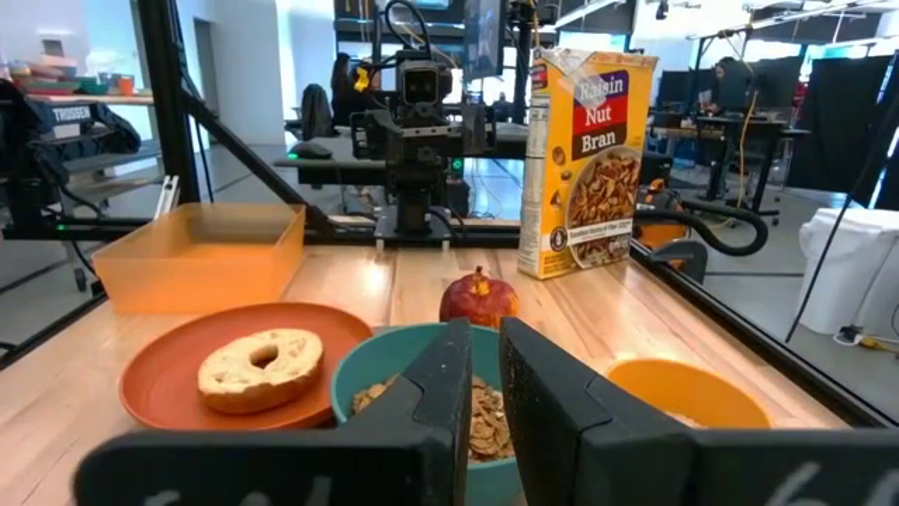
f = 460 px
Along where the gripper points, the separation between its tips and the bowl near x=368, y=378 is 0.177 m.
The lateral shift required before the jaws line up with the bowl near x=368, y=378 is 0.066 m to the left.
